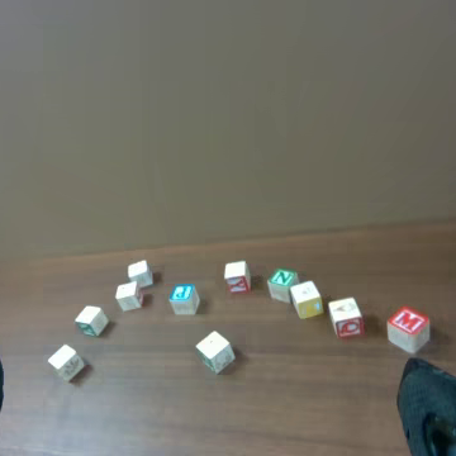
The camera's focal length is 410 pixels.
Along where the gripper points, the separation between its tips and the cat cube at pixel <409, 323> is 275 mm.
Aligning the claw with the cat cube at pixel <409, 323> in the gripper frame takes 215 mm right and 197 mm down.
